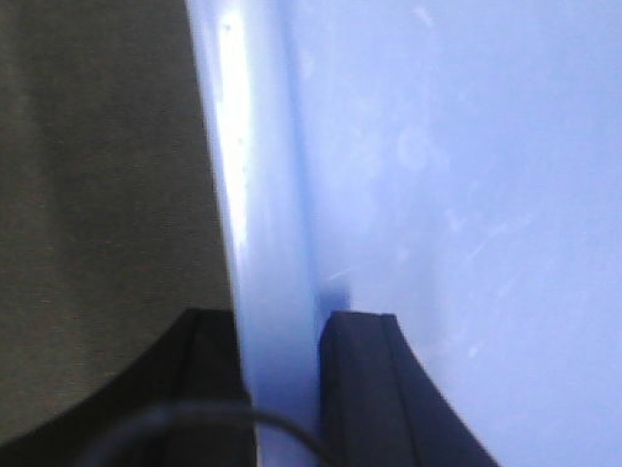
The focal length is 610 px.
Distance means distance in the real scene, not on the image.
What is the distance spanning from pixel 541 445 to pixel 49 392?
21.5 cm

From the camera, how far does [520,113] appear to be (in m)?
0.160

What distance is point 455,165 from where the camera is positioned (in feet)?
0.531

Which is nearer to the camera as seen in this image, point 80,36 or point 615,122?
point 615,122

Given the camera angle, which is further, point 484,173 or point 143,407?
point 484,173

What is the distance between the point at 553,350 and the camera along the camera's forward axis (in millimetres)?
173

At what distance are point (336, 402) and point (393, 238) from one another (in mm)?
83

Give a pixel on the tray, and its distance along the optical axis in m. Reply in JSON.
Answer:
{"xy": [488, 202], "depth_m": 0.165}

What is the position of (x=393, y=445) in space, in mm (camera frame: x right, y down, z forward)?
(10, 26, 76)

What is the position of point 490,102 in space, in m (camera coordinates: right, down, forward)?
(0.046, -0.034, 0.159)

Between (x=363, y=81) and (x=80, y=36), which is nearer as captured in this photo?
(x=363, y=81)

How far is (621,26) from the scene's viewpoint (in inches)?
6.23

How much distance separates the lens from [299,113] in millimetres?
154

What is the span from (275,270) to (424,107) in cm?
7.3

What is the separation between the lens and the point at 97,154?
0.903 feet

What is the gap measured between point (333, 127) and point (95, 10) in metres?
0.167

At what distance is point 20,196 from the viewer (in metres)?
0.276

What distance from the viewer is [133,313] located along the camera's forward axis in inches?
11.19
